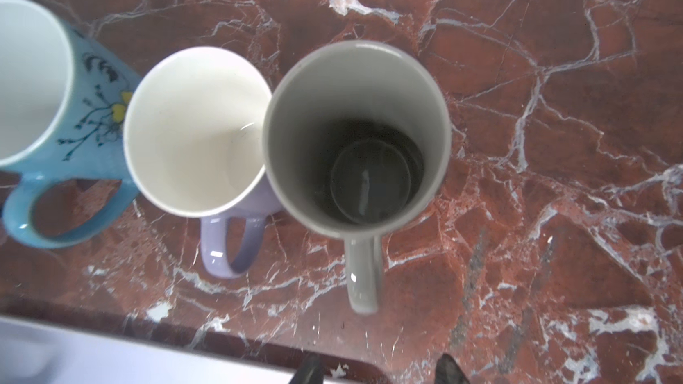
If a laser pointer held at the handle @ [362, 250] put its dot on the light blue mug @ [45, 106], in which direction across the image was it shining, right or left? left
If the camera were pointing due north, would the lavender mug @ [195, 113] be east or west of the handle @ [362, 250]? west
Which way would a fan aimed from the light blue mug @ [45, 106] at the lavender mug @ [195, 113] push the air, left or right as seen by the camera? right
